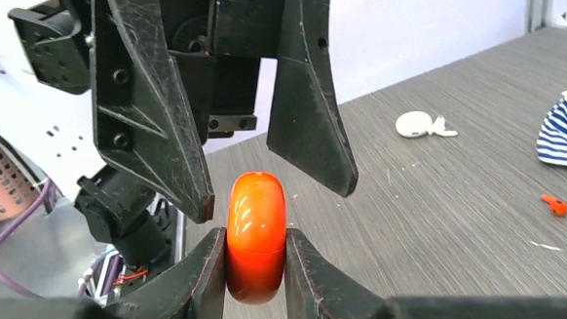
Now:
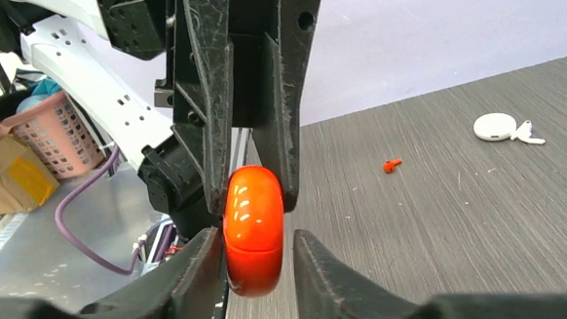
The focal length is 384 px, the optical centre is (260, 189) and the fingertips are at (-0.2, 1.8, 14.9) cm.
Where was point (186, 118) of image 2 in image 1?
[113, 143]
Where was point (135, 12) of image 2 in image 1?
[62, 49]
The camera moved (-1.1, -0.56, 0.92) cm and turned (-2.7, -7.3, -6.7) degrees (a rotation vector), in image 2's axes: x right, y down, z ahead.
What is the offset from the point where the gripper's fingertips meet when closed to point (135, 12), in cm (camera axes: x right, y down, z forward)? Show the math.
Same point in image 1: (62, 49)
Lens distortion: too large to triangulate
Depth by eye ≈ 27.3 cm
Right of the camera ≈ -9.0 cm
Down from the camera ≈ -12.7 cm
From the fingertips = (right, down, depth) − fingertips = (-9.0, -12.7, 27.3) − (-0.2, 1.8, 14.9) = (-8.8, -14.5, 12.4) cm
Between the fingers? no
